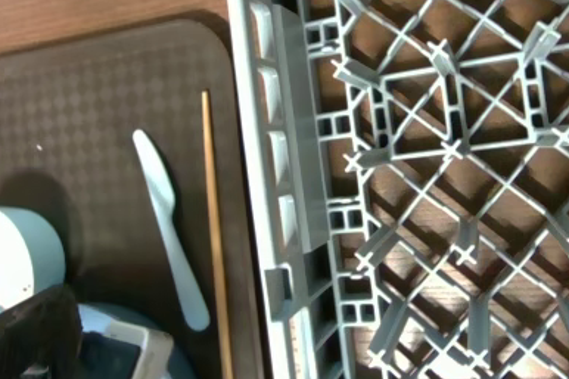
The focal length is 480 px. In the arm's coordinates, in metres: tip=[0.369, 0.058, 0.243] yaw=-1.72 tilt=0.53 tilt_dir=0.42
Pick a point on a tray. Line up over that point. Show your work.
Tray: at (58, 101)
Spot straight below the gripper: (437, 206)
Error right in the picture ≈ -0.338 m
Error up in the picture ≈ 0.081 m
Picture right, in the arm's axes = (cos(yaw), sin(yaw)) = (cos(-1.72), sin(-1.72)) = (-0.149, -0.989)
Picture up, in the arm's axes = (-sin(yaw), cos(yaw)) = (0.989, -0.149)
Move = error right · picture right + error up · picture up = -0.338 · (-0.149, -0.989) + 0.081 · (0.989, -0.149) = (0.130, 0.322) m
New position = tip + move = (0.369, 0.058) + (0.130, 0.322) = (0.499, 0.380) m
Distance to move = √(0.130² + 0.322²) = 0.347 m
Lined up before the move (within 0.02 m)? 0.347 ≥ 0.02, so no
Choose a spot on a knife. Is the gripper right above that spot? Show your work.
Knife: at (149, 158)
Spot straight below the gripper: (437, 206)
Error right in the picture ≈ -0.236 m
Error up in the picture ≈ 0.029 m
Picture right, in the arm's axes = (cos(yaw), sin(yaw)) = (cos(-1.72), sin(-1.72)) = (-0.149, -0.989)
Picture up, in the arm's axes = (-sin(yaw), cos(yaw)) = (0.989, -0.149)
Move = error right · picture right + error up · picture up = -0.236 · (-0.149, -0.989) + 0.029 · (0.989, -0.149) = (0.064, 0.229) m
New position = tip + move = (0.369, 0.058) + (0.064, 0.229) = (0.433, 0.287) m
Distance to move = √(0.064² + 0.229²) = 0.238 m
Lined up (within 0.02 m)? 0.238 ≥ 0.02, so no
